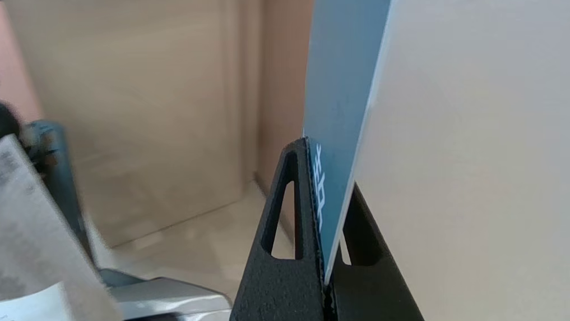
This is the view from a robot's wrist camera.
Can you tell how far the surface at (195, 111) is from the camera?
A: 0.828 metres
B: 0.418 metres
A
Can you tell how far the surface at (269, 69) is from the camera?
A: 0.834 metres
B: 1.469 metres
A
Can you tell how far the surface at (5, 224) is from the camera?
A: 0.179 metres
B: 0.261 metres
C: 0.123 metres
D: 0.380 metres
B
Can you tell how far the surface at (501, 88) is from the camera?
A: 0.329 metres
B: 0.198 metres
A
Can you tell how far the surface at (459, 72) is from the camera?
A: 0.192 metres
B: 0.679 metres
C: 0.361 metres
C
Can you tell how far the surface at (415, 71) is from the camera?
A: 0.091 metres
B: 0.150 metres
C: 0.248 metres
D: 0.411 metres
D
Judging from the image, how far is the surface at (106, 137) from the surface at (195, 111)?
A: 0.198 metres
B: 0.413 metres
C: 1.802 metres
D: 0.863 metres
A
